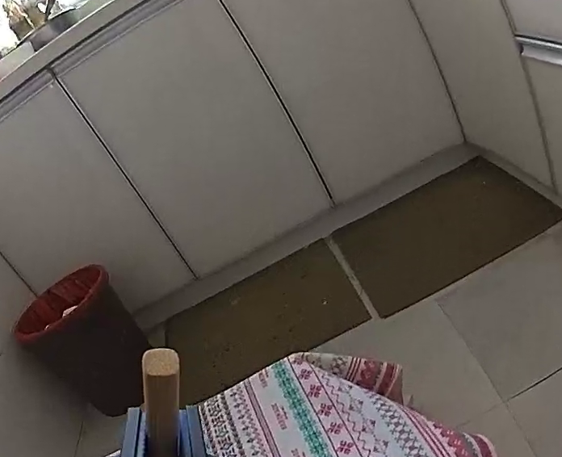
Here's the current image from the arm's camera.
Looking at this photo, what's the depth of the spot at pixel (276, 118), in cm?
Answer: 117.7 centimetres
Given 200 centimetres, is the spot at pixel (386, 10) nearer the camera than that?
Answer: Yes
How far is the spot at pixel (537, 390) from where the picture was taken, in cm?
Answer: 70.3 centimetres
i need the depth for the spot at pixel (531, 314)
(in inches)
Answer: 32.8 inches
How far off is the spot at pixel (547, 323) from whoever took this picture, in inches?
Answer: 31.5 inches
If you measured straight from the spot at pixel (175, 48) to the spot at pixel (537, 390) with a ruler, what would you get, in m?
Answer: 0.985 metres
